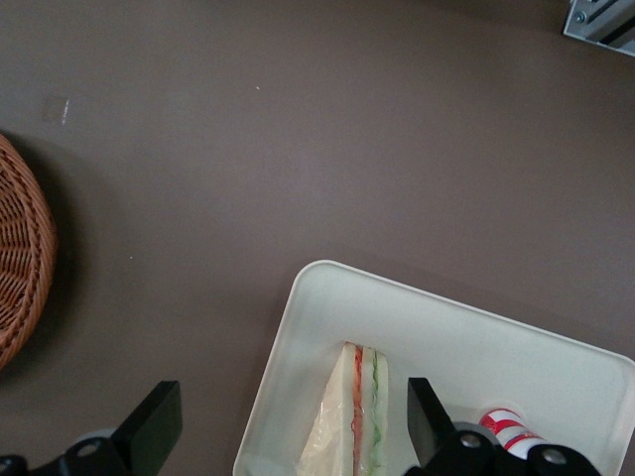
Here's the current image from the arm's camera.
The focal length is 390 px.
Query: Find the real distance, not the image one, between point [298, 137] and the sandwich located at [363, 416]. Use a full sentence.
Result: The 3D distance between point [298, 137] and the sandwich located at [363, 416] comes to 28.3 cm.
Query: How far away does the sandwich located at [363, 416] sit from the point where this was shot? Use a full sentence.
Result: The sandwich located at [363, 416] has a depth from the camera of 35.7 cm.
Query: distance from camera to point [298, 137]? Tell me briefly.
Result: The picture puts point [298, 137] at a depth of 40.3 cm.
